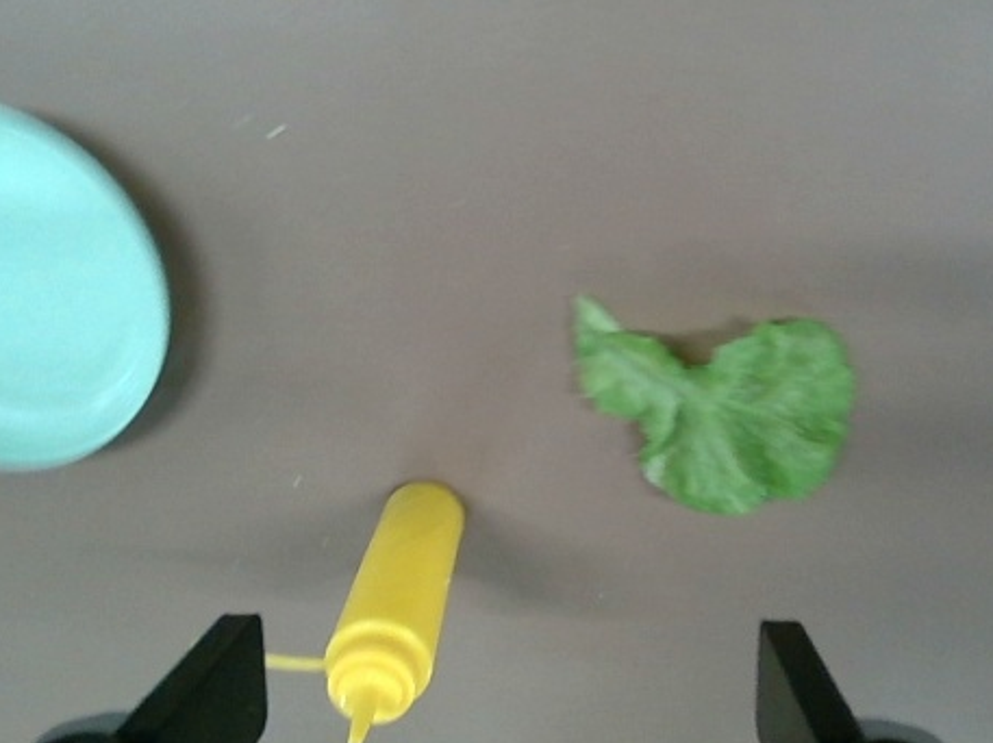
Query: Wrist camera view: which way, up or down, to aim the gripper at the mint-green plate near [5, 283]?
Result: Shift up.
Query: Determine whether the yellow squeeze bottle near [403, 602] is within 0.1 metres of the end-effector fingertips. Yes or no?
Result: no
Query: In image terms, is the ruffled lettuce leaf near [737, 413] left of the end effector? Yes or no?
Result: no
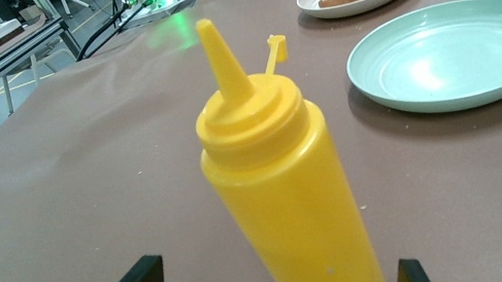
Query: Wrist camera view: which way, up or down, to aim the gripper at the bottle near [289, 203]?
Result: Shift up.
